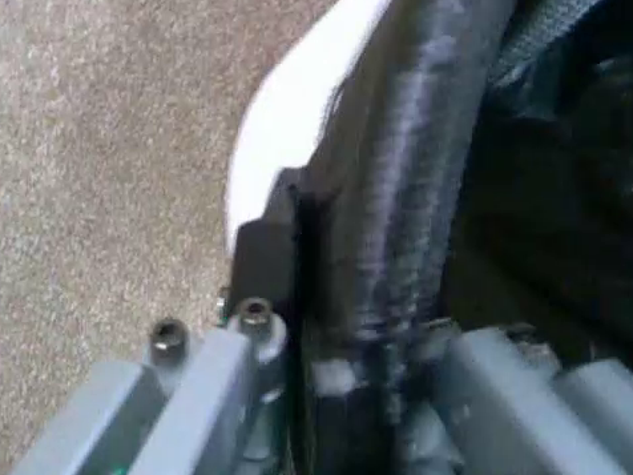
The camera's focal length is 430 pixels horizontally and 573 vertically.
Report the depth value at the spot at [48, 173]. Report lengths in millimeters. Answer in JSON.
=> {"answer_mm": 249}
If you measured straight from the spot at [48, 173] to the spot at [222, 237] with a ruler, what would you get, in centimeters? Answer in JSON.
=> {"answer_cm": 11.7}
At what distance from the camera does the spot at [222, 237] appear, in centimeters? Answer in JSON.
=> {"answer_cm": 30.8}
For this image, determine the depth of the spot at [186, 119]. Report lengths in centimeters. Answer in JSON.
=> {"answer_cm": 28.7}
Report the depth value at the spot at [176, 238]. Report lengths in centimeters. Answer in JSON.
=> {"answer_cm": 29.2}
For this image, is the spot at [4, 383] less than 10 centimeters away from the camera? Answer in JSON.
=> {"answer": false}
